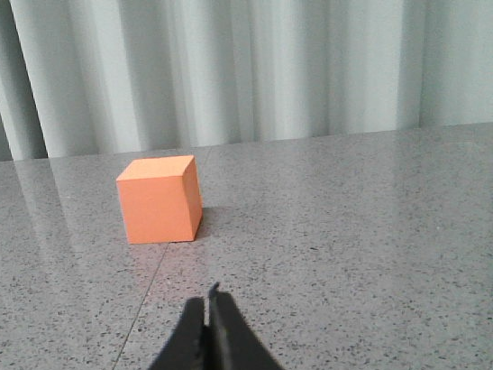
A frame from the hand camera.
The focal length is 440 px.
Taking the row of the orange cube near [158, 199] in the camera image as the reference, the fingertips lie below it.
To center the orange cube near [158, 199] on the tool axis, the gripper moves 1.7 inches to the left and 2.3 inches down.
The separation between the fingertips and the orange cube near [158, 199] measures 10.7 inches.
